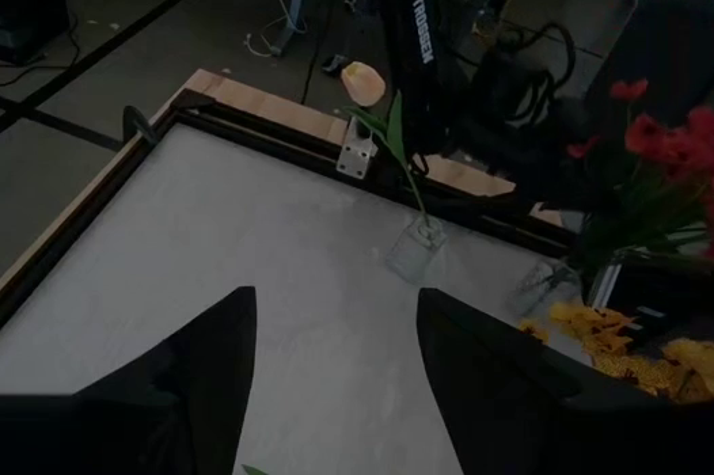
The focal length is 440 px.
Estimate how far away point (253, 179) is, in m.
0.696
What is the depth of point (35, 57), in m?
2.137
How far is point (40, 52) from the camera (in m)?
2.170
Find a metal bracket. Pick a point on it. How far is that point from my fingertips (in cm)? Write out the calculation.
Where the fingertips would meet: at (342, 311), depth ≈ 11.0 cm
Metal bracket: at (360, 148), depth ≈ 75.6 cm
Forward = object depth - fingertip depth = 75.6 - 11.0 = 64.6 cm
Right of the fingertips ≈ 9.1 cm
Down from the fingertips ≈ -16.7 cm
Straight-line distance = √(forward² + right² + down²) = √(64.6² + 9.1² + (-16.7)²) = 67.3 cm
